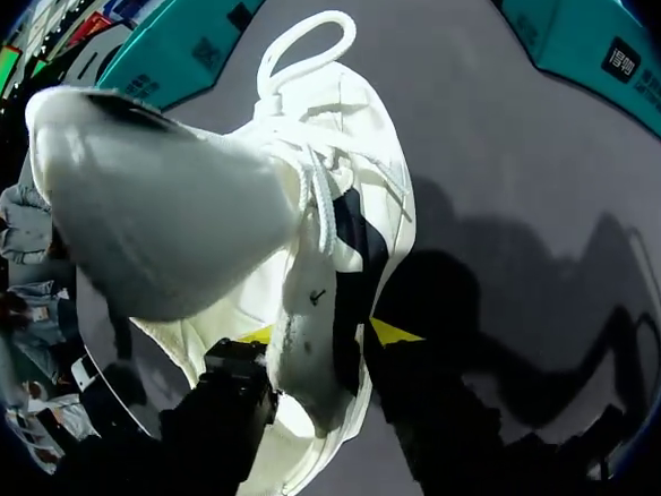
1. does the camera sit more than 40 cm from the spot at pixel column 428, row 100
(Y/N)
N
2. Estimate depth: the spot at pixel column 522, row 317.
I'd say 12 cm.
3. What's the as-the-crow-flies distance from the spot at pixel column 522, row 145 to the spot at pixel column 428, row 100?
That's roughly 9 cm.
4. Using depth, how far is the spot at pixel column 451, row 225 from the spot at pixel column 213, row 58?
Roughly 36 cm in a straight line.
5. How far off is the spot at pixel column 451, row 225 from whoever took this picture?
15 cm from the camera.
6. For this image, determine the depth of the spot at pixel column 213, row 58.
23 cm or so.
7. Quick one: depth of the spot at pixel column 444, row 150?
Around 15 cm.
